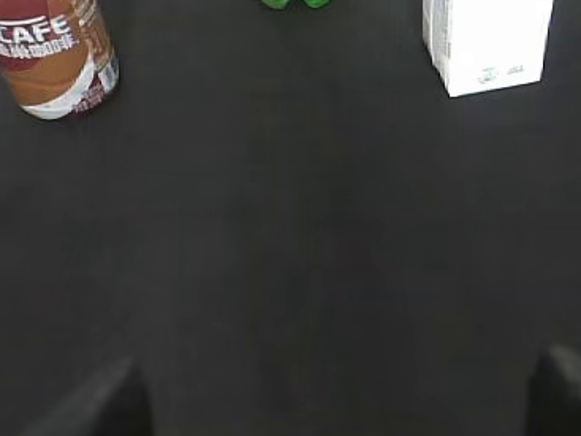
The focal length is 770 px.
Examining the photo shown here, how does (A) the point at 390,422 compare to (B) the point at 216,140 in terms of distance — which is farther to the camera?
(B) the point at 216,140

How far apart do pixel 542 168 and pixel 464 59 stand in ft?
0.203

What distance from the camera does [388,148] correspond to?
35.5 centimetres

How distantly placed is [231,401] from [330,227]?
8.7cm

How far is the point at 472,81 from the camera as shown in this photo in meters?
0.362

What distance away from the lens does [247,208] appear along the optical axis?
0.343 m

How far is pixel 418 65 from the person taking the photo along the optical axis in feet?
1.274

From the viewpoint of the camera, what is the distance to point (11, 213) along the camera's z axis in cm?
36.0

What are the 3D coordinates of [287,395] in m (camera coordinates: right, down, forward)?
(-0.001, 0.065, 0.282)

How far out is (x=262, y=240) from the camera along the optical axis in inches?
13.02

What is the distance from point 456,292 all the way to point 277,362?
0.245 ft

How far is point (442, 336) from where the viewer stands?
0.943ft

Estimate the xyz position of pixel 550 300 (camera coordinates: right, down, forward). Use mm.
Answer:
(100, 32, 291)

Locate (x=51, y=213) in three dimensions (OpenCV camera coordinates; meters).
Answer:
(-0.106, -0.002, 0.357)

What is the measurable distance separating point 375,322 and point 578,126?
0.137m

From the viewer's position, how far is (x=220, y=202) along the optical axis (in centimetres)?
34.8

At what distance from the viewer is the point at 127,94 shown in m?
0.405

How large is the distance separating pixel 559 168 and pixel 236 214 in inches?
5.59

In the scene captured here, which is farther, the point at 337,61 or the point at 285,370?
the point at 337,61

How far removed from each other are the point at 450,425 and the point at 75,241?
17.9 cm
